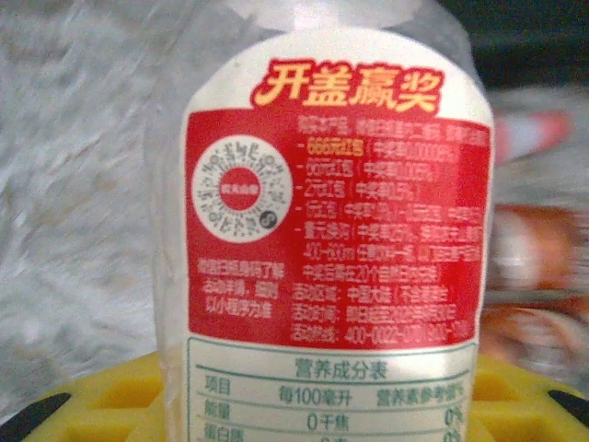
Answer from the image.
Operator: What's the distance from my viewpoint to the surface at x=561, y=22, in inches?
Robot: approximately 9.5in
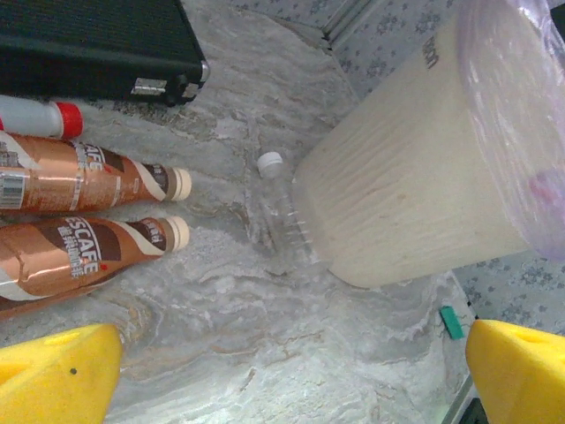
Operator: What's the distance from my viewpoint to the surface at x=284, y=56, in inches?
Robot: approximately 23.8in
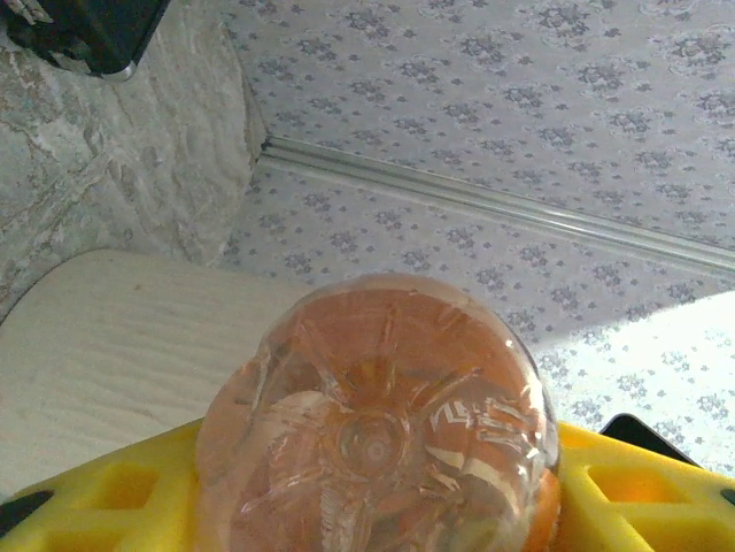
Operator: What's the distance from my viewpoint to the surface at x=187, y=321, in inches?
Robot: approximately 13.4in
